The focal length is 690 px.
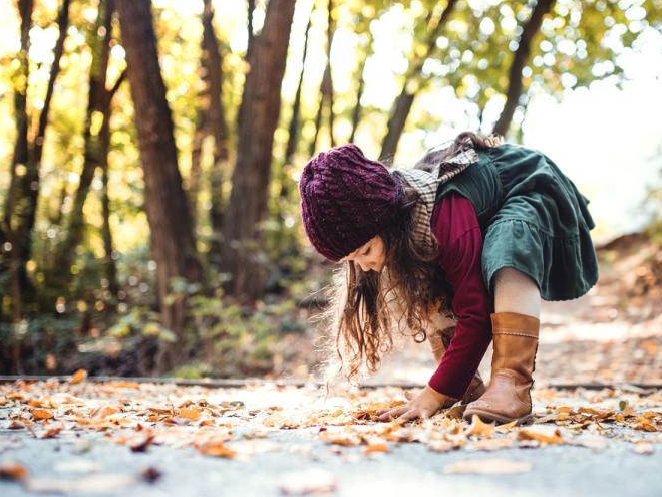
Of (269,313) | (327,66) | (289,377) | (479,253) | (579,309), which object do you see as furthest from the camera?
(327,66)

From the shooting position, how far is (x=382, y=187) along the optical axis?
2.43 metres

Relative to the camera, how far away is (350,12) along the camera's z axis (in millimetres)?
10992

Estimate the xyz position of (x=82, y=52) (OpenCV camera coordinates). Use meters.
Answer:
(-2.87, -2.27, 8.22)

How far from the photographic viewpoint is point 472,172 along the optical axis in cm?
263

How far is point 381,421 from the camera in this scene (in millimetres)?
2338

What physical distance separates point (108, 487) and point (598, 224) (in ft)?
56.2

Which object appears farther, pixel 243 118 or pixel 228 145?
pixel 228 145

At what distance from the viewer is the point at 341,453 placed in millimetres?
1684

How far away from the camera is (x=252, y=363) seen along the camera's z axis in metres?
6.05

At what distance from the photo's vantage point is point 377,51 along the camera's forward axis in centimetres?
1326

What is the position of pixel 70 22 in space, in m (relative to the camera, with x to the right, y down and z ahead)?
(-2.90, -2.52, 7.91)

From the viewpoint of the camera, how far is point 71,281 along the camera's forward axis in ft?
25.1

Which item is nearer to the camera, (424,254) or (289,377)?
(424,254)

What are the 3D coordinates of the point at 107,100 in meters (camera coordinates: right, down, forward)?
(-2.79, -1.85, 8.86)

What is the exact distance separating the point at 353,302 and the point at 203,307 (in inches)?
131

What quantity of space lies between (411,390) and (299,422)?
1.60 metres

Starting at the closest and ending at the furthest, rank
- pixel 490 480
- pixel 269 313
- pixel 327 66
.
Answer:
pixel 490 480 → pixel 269 313 → pixel 327 66

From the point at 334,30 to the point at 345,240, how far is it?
10952mm

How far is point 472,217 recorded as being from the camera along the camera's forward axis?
2.47 m

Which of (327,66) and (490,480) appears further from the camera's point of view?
(327,66)

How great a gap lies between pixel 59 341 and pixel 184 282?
66.2 inches

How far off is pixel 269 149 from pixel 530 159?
442cm
